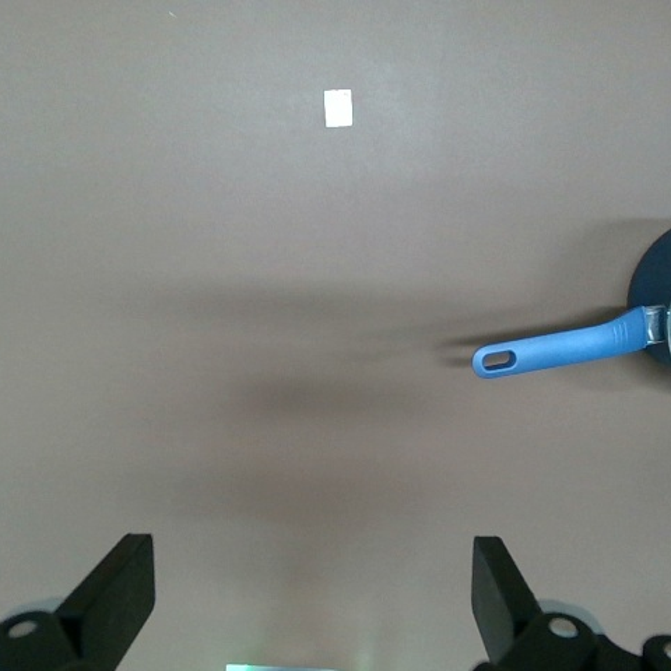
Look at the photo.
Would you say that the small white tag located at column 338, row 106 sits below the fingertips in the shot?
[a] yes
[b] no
b
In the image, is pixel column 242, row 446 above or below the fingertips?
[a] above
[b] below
a
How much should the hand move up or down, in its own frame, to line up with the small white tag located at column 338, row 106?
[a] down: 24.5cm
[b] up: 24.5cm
b
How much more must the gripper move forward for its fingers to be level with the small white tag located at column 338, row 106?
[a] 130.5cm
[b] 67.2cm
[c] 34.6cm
c
